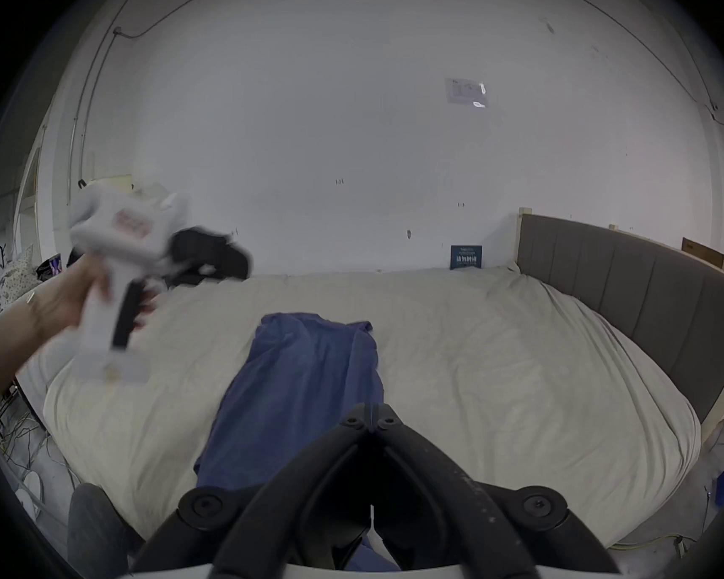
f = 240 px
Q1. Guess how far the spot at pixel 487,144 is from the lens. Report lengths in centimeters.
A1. 97.5

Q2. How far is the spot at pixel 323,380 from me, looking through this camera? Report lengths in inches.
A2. 17.4

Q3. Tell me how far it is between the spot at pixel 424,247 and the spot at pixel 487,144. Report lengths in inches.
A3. 26.1

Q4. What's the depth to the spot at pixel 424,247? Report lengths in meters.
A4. 1.195

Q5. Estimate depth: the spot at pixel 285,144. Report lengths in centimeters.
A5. 107.0

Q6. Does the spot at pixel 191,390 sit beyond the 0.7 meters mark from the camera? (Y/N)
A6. N

